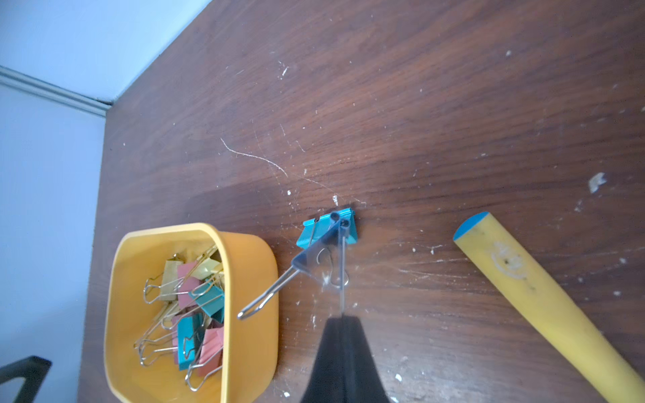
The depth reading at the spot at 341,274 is 18.7 centimetres.
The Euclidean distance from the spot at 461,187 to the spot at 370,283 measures 9.4 centimetres.
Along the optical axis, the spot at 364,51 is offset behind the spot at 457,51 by 4.2 centimetres.
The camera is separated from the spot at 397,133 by 18.5 centimetres.
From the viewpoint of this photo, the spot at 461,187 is 15.7 centimetres away.
